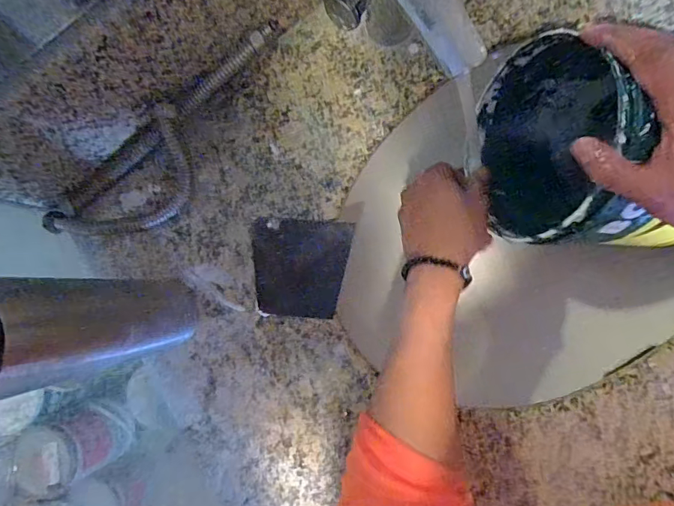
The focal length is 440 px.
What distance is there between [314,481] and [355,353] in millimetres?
131

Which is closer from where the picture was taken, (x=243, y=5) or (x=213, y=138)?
(x=243, y=5)

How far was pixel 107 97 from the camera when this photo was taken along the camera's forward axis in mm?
397

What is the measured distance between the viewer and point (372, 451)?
0.311m

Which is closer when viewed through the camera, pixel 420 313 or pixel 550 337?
pixel 420 313

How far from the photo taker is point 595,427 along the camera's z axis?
399mm

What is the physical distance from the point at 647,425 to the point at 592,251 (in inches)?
7.09

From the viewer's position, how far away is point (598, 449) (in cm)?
39.8

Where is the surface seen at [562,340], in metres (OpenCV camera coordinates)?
(0.251, 0.097, 0.494)

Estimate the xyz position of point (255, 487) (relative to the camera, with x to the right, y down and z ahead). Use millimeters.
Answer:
(-81, 233, 442)

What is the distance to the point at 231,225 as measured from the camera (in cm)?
46.3

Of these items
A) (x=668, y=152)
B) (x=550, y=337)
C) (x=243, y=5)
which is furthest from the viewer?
(x=550, y=337)

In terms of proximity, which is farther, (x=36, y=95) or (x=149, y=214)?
(x=149, y=214)

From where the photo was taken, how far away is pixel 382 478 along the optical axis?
302mm

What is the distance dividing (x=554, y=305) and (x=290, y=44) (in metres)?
0.406

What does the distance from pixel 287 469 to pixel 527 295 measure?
0.322 metres

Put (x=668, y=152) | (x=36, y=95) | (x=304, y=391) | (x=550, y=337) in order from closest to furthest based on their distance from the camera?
(x=668, y=152), (x=36, y=95), (x=304, y=391), (x=550, y=337)

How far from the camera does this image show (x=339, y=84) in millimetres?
456

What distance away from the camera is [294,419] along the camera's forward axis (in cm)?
44.1

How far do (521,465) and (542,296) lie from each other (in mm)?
187

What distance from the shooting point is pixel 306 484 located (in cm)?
43.5

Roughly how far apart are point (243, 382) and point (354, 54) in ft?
1.156

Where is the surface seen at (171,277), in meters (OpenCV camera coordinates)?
(-0.172, 0.025, 0.462)
